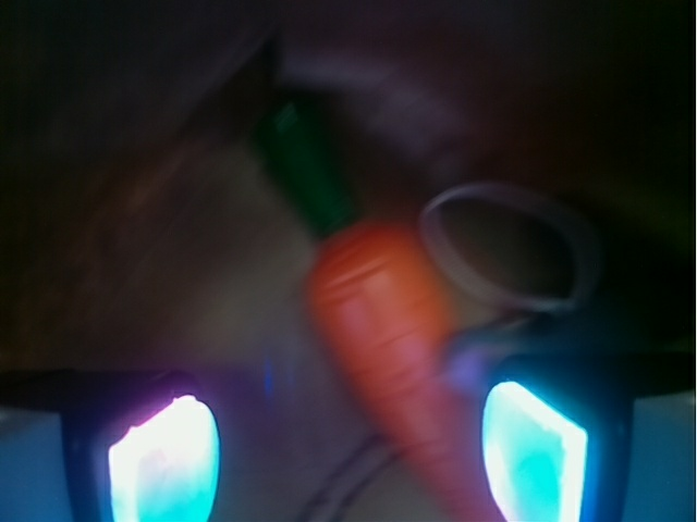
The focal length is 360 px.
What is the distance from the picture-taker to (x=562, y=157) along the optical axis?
0.361 ft

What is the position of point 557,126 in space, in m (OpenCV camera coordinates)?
(0.073, -0.045, 0.111)

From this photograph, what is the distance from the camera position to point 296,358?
0.116m

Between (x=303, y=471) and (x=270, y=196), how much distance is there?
0.091m

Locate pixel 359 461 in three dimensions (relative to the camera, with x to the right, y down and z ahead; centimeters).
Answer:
(0.9, 6.3, 11.4)

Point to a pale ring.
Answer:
[513,251]

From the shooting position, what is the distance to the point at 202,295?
11.8 cm

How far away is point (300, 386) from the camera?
0.116 m

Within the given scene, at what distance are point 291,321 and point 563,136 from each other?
0.106 m

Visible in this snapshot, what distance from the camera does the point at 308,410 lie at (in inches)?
4.54

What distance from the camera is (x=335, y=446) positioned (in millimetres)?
115

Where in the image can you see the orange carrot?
(382, 315)

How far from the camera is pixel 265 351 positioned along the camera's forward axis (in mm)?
116

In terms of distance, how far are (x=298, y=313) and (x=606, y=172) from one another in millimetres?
109

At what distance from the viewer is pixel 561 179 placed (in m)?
0.109

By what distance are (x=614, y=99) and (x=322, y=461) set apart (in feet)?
0.502
